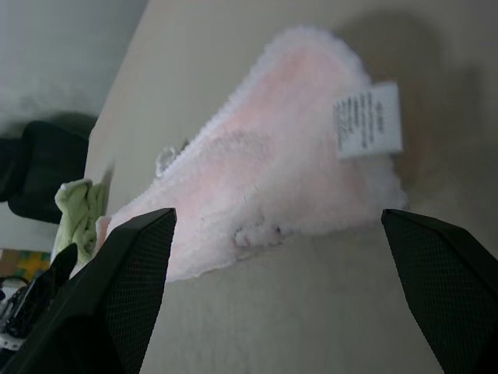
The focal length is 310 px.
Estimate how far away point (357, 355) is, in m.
0.119
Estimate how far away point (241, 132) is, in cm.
17.4
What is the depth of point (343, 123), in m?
0.109
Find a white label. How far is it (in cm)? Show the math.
Location: (368, 118)
Edges: (365, 90), (371, 154)
Span in pixels = sqrt((371 - 365)^2 + (154 - 90)^2) = 64 px
Actual span ≈ 2.2 cm
Distance from the camera = focal length * actual span / span in pixels = 310 * 2.2 / 64 = 10.7 cm
